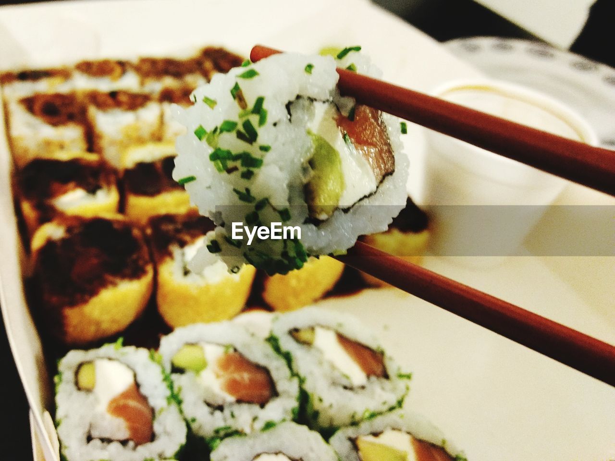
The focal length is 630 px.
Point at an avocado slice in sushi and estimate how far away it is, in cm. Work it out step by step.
Location: (324, 179)
Edges: (323, 220), (324, 138)
Apparent size = √((324 - 323)² + (220 - 138)²) = 82 px
Physical size ≈ 1.7 cm
Depth = focal length × physical size / apparent size = 630 × 1.7 / 82 = 13.1 cm
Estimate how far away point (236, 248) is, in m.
0.135
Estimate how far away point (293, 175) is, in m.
0.128
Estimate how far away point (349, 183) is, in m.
0.133
